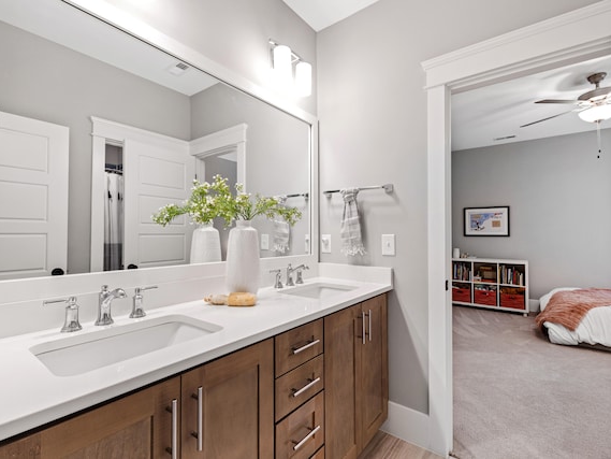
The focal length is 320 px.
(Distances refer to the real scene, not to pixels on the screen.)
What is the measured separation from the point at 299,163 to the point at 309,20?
3.31 feet

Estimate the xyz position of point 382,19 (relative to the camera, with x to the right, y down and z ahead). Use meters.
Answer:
(0.49, -1.33, 2.05)

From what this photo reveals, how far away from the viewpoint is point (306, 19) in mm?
2252

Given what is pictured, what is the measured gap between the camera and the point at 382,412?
1.87 metres

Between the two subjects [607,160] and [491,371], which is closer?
[491,371]

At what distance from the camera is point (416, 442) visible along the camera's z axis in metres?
1.85

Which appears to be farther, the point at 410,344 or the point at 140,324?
the point at 410,344

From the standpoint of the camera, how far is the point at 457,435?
192cm

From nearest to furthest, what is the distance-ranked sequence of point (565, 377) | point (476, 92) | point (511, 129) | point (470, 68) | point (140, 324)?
point (140, 324) < point (470, 68) < point (565, 377) < point (476, 92) < point (511, 129)

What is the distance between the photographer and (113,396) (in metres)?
0.69

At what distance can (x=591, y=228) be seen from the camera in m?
4.63

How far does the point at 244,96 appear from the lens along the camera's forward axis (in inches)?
71.3

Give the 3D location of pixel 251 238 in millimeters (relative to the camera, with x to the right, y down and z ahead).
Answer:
(-258, 41, 1556)

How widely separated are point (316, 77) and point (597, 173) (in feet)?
15.3

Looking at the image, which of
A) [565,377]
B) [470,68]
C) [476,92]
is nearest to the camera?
[470,68]

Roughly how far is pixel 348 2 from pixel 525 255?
476 cm

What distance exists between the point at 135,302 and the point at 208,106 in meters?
0.99

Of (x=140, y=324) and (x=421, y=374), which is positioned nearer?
(x=140, y=324)

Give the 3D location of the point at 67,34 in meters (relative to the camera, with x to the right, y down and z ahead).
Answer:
(-0.84, -0.69, 1.14)

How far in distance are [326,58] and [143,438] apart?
2.37 metres

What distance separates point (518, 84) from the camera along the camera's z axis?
315cm

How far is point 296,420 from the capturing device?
121cm

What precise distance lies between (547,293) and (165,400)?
5.70 meters
